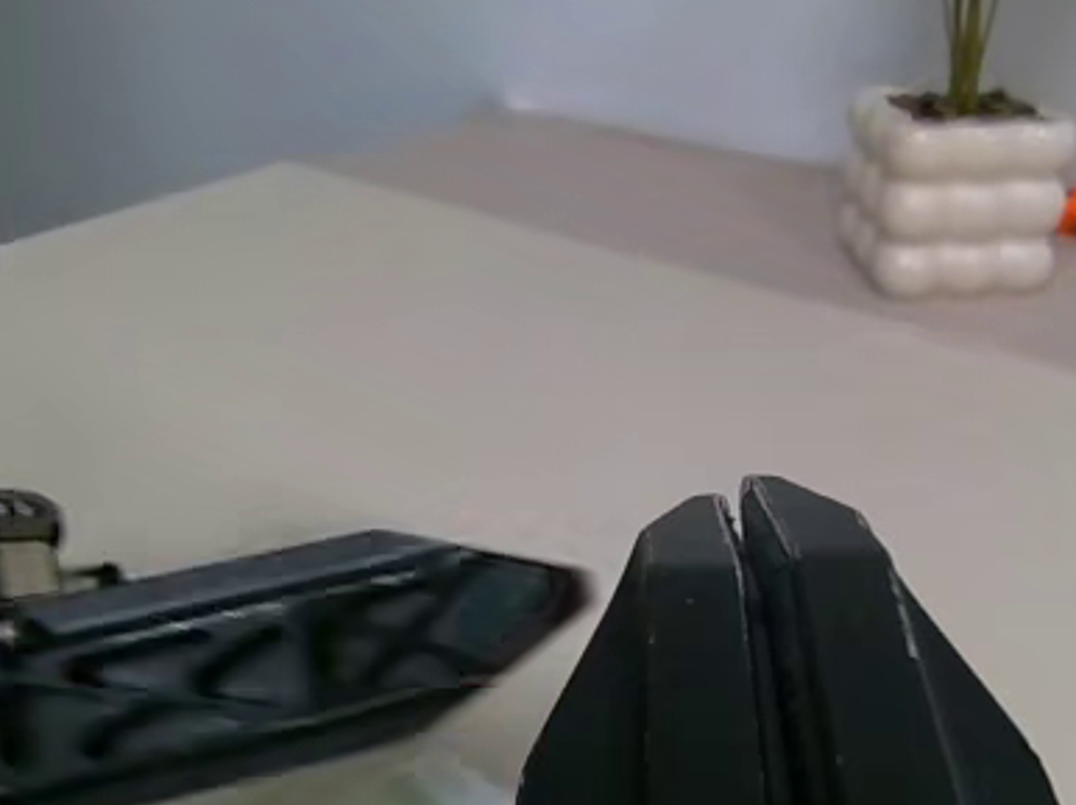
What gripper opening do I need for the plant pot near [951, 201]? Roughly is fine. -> I'd estimate 10 cm.
